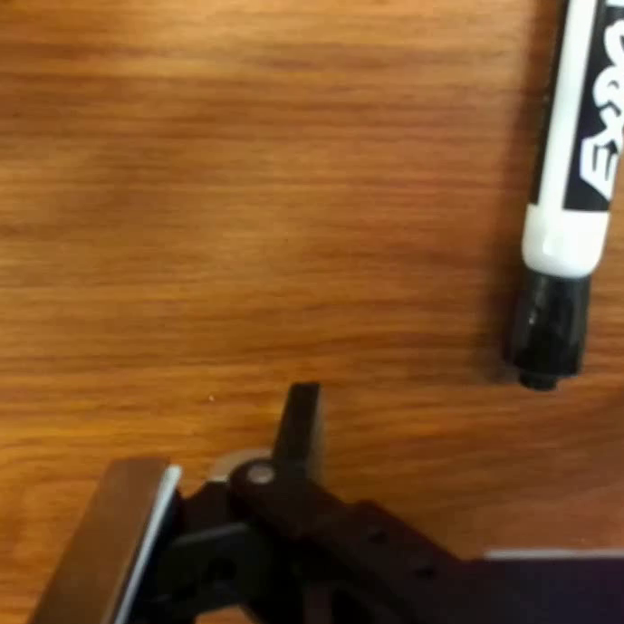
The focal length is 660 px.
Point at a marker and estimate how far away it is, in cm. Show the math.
Pixel: (575, 173)
Opposite edges: (535, 185), (612, 198)
Span in pixels = √((612 − 535)² + (198 − 185)²) = 78 px
Actual span ≈ 1.7 cm
Distance = focal length × actual span ÷ span in pixels = 660 × 1.7 ÷ 78 = 14.4 cm
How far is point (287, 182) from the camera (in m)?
0.152
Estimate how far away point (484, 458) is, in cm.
17.7
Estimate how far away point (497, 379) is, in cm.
17.0
